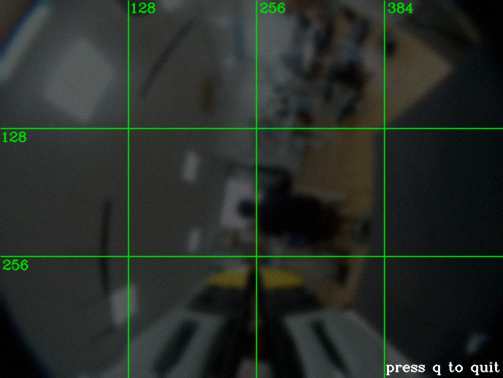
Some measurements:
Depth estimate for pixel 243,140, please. 453 cm.
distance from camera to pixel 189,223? 395 cm.
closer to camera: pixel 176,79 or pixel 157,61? Pixel 157,61.
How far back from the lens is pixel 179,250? 357 cm.
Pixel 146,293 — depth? 226 cm.
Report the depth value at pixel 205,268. 509 cm.
